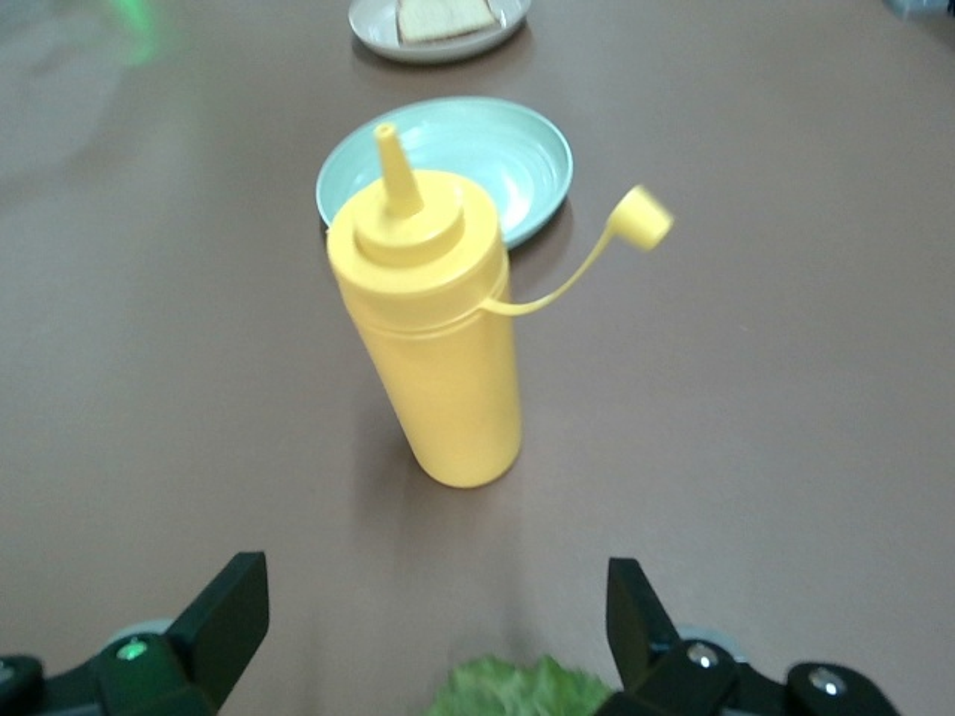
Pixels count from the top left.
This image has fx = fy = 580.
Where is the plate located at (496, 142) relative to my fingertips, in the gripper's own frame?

In the end effector's frame, the offset from the fingertips to the plate located at (496, 142) is 2.7 cm right, 20.5 cm up and 35.0 cm forward.

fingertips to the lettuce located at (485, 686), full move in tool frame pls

Move 1.3 cm right, 9.0 cm down and 7.4 cm forward.

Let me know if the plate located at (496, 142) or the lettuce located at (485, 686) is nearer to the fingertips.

The lettuce.

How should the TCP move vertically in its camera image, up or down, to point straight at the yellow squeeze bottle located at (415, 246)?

Up.

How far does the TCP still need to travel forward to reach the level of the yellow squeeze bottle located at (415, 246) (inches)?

1 inch.

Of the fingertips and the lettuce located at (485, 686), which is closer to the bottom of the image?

The lettuce located at (485, 686) is nearer the bottom of the image than the fingertips.

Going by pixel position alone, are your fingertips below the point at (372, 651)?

No.

